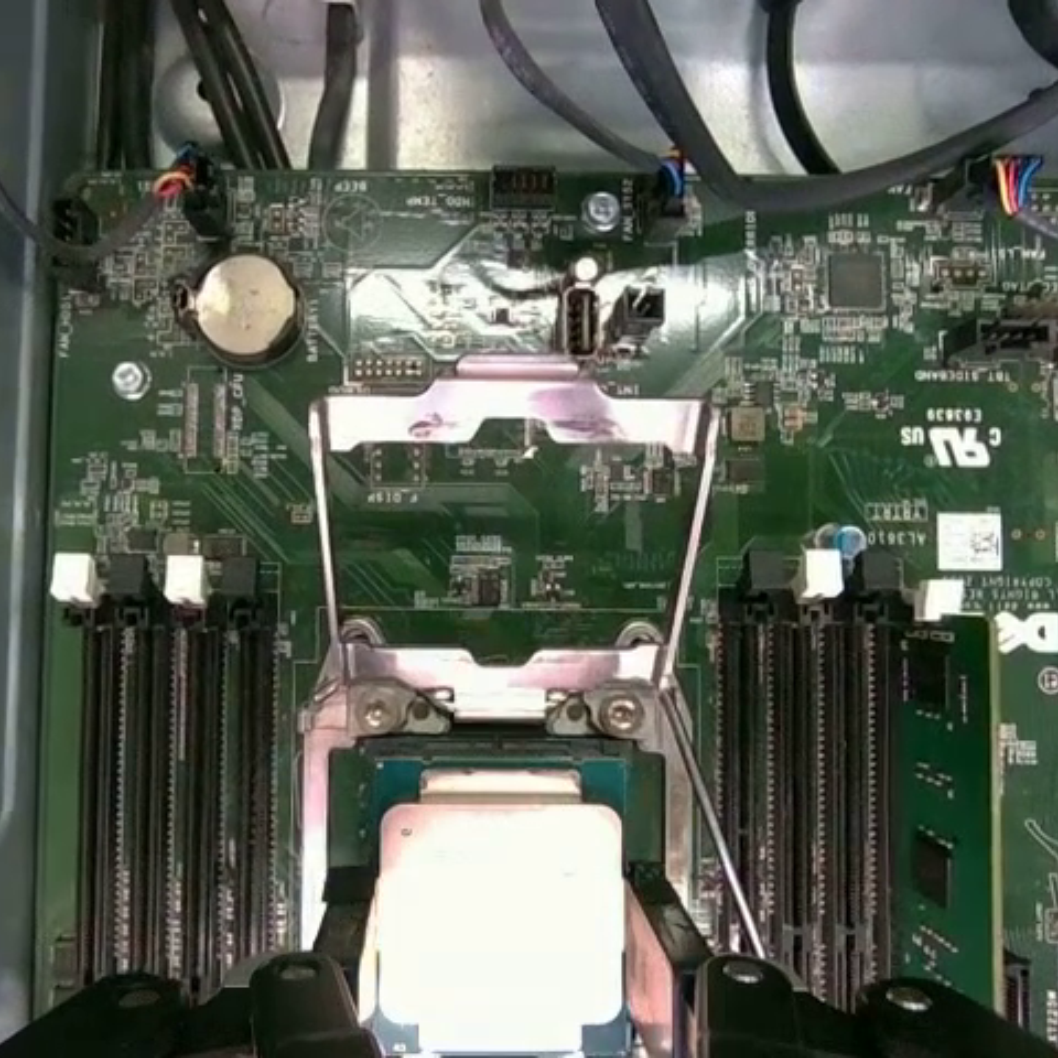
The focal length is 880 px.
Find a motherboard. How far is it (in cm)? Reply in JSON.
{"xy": [911, 512], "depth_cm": 17.4}
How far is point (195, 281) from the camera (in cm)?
17.2
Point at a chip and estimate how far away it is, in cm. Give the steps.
Location: (854, 274)
Endpoints: (827, 281), (884, 281)
Apparent size = 884 − 827 = 57 px
Physical size ≈ 1.2 cm
Depth = focal length × physical size / apparent size = 880 × 1.2 / 57 = 18.5 cm
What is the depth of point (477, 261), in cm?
17.7
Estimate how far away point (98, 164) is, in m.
0.190
